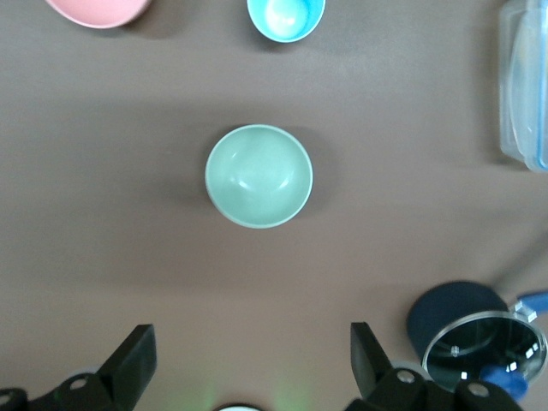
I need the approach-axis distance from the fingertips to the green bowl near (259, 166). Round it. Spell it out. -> thirty-one centimetres
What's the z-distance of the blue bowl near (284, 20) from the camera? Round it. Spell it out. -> forty centimetres
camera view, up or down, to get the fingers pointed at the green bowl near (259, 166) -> up
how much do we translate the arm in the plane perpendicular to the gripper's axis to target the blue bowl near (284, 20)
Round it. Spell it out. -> two centimetres right and twenty-six centimetres up
